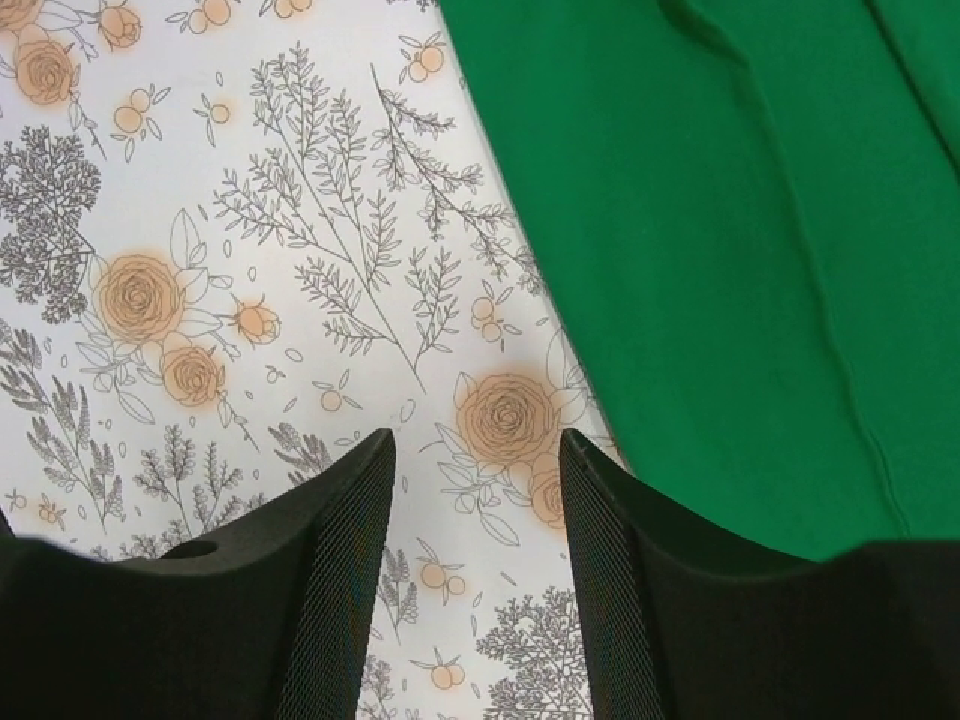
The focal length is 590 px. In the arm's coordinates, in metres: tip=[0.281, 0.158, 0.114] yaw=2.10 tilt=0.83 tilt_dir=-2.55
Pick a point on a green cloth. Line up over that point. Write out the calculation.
Green cloth: pixel (728, 171)
Spot straight below the gripper: (493, 401)
Gap right in the picture ≈ 0.093 m
Gap up in the picture ≈ 0.093 m
Picture right, in the arm's axes = (cos(yaw), sin(yaw)) = (cos(2.10), sin(2.10)) = (-0.505, 0.863)
Picture up, in the arm's axes = (-sin(yaw), cos(yaw)) = (-0.863, -0.505)
Move = gap right × picture right + gap up × picture up = 0.093 × (-0.505, 0.863) + 0.093 × (-0.863, -0.505) = (-0.127, 0.033) m
Target = tip + move = (0.281, 0.158) + (-0.127, 0.033) = (0.154, 0.191) m
Length of the move = √((-0.127)² + 0.033²) = 0.131 m
Lined up before moving (within 0.02 m)? 0.131 ≥ 0.02, so no
